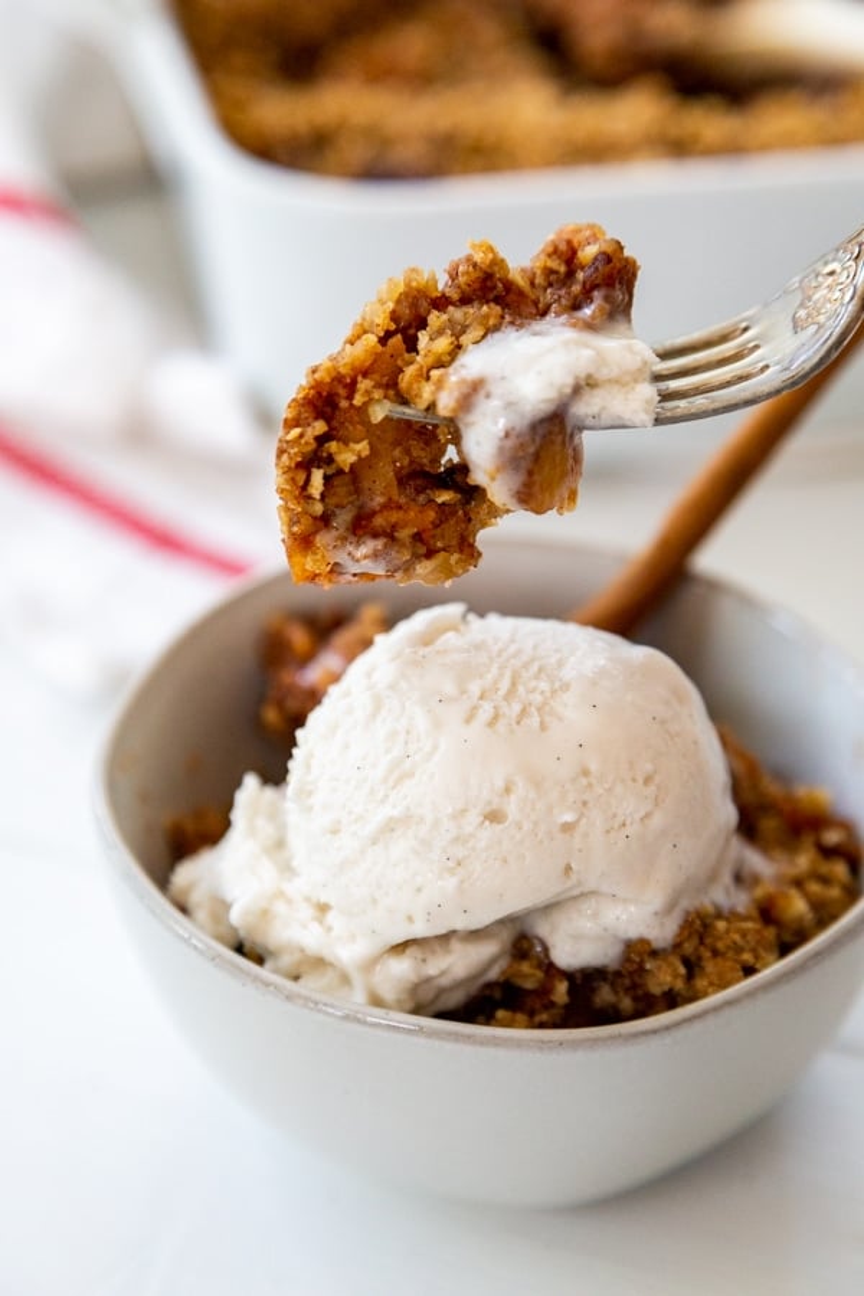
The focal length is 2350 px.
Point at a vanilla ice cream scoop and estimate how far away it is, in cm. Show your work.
Location: (478, 811)
Endpoints: (180, 902), (716, 742)
Size in pixels = sqrt((716 - 180)**2 + (902 - 742)**2) = 559 px
True size ~ 7.2 cm
Distance from the camera = focal length * true size / size in pixels = 2350 * 7.2 / 559 = 30.3 cm
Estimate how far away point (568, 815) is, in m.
0.297
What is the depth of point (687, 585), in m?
0.357
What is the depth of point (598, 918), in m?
0.300
